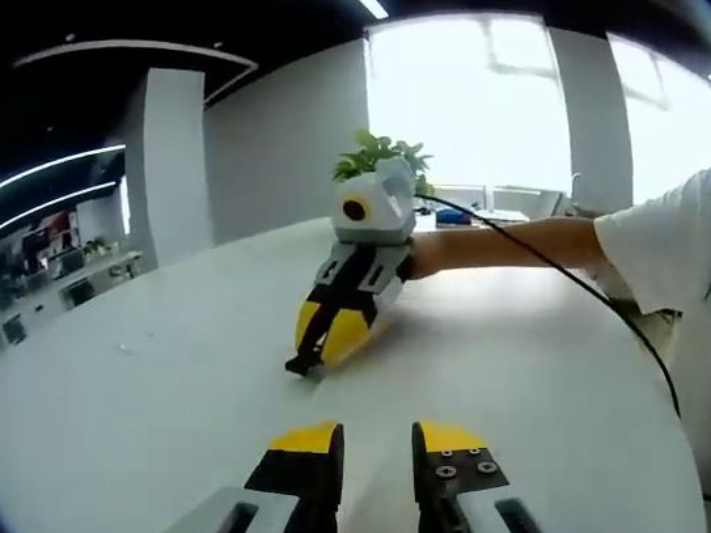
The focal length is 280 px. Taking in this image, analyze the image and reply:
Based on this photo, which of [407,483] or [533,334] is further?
[533,334]

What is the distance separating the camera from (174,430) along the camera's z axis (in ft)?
0.515

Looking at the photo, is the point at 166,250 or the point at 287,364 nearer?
the point at 287,364

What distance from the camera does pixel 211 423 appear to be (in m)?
0.169

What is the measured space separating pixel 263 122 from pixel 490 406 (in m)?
3.413

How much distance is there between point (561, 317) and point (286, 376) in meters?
0.318

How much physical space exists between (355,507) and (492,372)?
157mm

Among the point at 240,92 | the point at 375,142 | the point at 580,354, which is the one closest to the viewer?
the point at 580,354

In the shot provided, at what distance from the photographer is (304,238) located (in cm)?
93.7

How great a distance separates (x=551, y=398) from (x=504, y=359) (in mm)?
64

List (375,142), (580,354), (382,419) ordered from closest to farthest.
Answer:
(382,419), (580,354), (375,142)

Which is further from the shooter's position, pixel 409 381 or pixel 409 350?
pixel 409 350

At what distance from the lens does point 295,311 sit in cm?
36.3

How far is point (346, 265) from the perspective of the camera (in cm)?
27.8

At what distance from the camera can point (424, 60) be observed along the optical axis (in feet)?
6.360

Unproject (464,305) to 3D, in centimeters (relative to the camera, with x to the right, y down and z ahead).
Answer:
(13.7, 4.8, 33.0)

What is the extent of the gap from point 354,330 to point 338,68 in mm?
2871

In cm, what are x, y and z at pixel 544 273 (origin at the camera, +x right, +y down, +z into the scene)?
(34.4, 0.3, 42.7)

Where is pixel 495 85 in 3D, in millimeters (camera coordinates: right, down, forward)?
(1130, -1565, 1759)

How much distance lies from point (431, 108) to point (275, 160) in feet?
5.709

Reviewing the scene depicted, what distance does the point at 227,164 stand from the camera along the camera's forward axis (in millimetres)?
3249

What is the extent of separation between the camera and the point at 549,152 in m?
1.730

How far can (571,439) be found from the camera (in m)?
0.114
